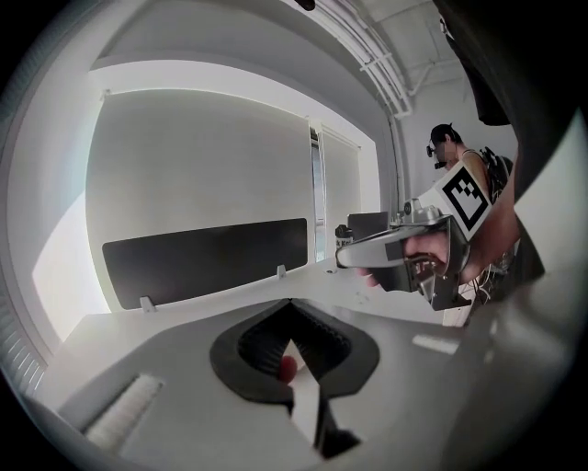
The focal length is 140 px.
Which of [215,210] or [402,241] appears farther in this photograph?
[215,210]

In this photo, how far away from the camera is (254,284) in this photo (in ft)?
1.77

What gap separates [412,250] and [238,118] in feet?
3.03

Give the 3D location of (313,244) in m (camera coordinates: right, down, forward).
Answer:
(0.157, 0.078, 1.004)

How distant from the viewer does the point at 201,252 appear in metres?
0.41

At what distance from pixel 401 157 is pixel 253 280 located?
2847mm

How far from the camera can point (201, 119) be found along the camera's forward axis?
49.8 cm

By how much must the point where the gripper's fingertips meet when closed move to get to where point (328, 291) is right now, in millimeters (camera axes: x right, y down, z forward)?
(125, 159, 370)

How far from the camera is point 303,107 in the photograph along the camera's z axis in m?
0.79

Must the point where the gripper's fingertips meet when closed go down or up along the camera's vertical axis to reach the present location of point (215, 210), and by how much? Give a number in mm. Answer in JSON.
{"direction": "up", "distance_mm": 164}

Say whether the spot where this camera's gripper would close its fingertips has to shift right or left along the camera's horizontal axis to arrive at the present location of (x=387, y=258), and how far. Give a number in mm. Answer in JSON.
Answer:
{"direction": "right", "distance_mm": 96}

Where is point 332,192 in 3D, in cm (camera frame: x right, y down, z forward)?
(33.4, -34.4, 111.1)

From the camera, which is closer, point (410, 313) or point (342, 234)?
point (410, 313)

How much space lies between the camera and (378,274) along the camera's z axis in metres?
0.17

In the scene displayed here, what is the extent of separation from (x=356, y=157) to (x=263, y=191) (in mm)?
1252

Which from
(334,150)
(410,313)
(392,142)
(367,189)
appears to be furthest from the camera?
(392,142)

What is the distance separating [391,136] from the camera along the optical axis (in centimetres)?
190.1

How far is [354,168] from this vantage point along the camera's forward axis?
1340 mm

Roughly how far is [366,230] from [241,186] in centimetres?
92.3

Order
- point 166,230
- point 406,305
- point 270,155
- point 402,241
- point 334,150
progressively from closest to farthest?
1. point 402,241
2. point 406,305
3. point 166,230
4. point 270,155
5. point 334,150

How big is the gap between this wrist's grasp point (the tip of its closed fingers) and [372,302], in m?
0.41

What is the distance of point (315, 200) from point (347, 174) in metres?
0.52

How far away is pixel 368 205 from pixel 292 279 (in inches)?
51.07

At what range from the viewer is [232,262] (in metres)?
0.47

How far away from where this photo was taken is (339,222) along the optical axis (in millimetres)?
1190

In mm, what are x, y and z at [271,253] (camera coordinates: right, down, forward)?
(-86, 82, 562)

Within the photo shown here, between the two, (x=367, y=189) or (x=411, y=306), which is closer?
(x=411, y=306)
